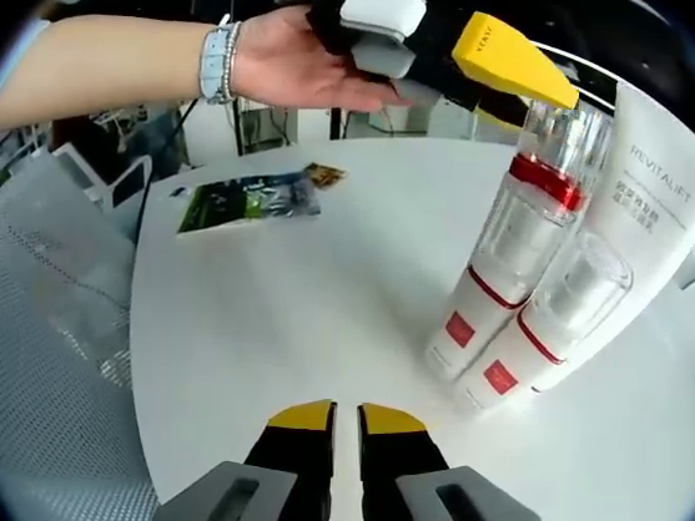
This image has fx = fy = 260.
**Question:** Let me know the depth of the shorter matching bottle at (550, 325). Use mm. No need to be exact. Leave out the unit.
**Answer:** 71

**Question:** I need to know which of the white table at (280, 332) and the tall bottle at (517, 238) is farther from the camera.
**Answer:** white table

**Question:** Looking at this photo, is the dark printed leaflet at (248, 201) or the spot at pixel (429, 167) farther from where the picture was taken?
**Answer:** spot at pixel (429, 167)

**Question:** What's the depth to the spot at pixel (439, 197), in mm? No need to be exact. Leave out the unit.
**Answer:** 336

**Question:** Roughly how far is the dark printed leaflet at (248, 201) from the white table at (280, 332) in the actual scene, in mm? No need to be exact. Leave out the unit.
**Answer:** 179

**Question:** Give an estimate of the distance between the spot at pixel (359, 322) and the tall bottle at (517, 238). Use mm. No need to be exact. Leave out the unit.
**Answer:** 120

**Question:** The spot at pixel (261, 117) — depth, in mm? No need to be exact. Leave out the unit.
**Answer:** 2222

